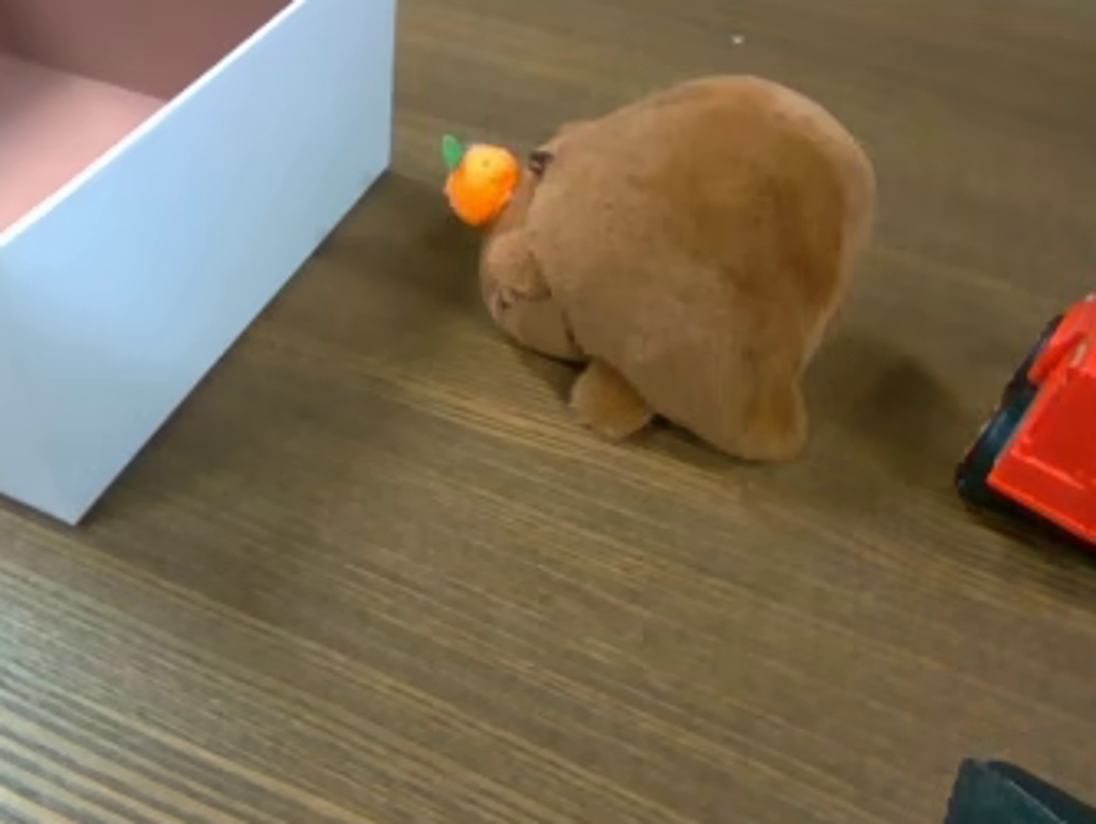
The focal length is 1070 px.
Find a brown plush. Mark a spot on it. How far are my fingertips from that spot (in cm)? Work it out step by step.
Where the fingertips would meet: at (421, 807), depth ≈ 9.5 cm
Brown plush: at (677, 238), depth ≈ 26.8 cm
Ahead = object depth − fingertip depth = 26.8 − 9.5 = 17.3 cm
Right of the fingertips ≈ 6.4 cm
Down from the fingertips ≈ -8.0 cm
Distance = √(ahead² + right² + down²) = √(17.3² + 6.4² + (-8.0)²) = 20.1 cm
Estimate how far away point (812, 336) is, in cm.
28.3
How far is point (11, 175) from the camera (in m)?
0.38
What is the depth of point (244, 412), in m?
0.31
